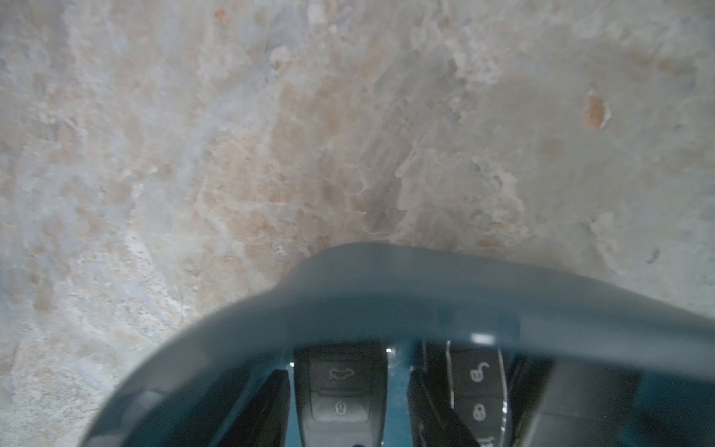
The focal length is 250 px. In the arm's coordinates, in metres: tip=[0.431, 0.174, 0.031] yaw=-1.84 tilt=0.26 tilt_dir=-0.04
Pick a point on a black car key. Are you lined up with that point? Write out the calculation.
Black car key: at (339, 390)
Going straight down, the gripper lands at: (349, 376)
Offset right in the image: about -0.002 m
Offset up in the image: about 0.009 m, after correcting for the viewing angle (in raw pixels, the point is below the landing spot)
Image right, in the arm's axes = (cos(yaw), sin(yaw)) = (cos(-1.84), sin(-1.84)) = (-0.266, -0.964)
Image up, in the arm's axes = (-sin(yaw), cos(yaw)) = (0.964, -0.266)
Move = offset right * image right + offset up * image up = -0.002 * (-0.266, -0.964) + 0.009 * (0.964, -0.266) = (0.009, 0.000) m
Target = tip + move = (0.431, 0.174) + (0.009, 0.000) = (0.440, 0.174) m
Length of the move = sqrt(0.009^2 + 0.000^2) = 0.009 m
Lined up (within 0.02 m)? 0.009 < 0.02, so yes
